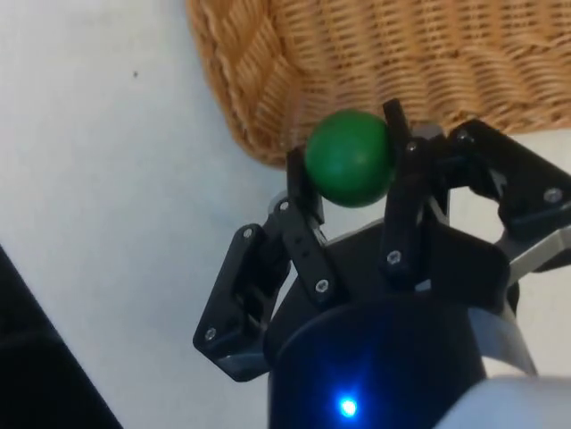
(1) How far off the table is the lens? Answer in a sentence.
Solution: The camera is 13.1in above the table.
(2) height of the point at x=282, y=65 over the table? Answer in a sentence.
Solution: Relative to the table, the height of the point at x=282, y=65 is 0.7in.
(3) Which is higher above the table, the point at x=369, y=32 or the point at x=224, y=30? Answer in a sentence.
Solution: The one that's higher is the point at x=224, y=30.
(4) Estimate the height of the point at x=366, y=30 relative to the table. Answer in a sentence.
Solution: Relative to the table, the height of the point at x=366, y=30 is 0.6in.
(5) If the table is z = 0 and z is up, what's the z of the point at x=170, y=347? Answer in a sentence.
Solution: Measured up from the table, the point at x=170, y=347 is at 0.0in.
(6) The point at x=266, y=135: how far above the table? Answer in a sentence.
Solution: Relative to the table, the height of the point at x=266, y=135 is 2.1in.
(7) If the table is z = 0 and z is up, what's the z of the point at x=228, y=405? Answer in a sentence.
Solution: Measured up from the table, the point at x=228, y=405 is at 0.0in.
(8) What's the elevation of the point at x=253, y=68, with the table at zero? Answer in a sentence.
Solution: Measured up from the table, the point at x=253, y=68 is at 1.6in.
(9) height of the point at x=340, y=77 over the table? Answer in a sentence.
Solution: Measured up from the table, the point at x=340, y=77 is at 0.6in.
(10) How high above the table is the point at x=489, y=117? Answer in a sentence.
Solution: Relative to the table, the height of the point at x=489, y=117 is 2.3in.
